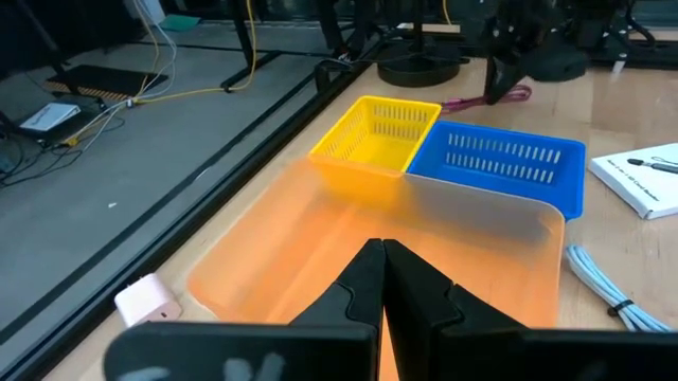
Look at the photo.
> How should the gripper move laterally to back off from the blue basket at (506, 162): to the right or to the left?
left
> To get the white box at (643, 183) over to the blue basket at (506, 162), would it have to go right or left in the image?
left
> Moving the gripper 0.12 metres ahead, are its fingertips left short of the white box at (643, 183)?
Yep
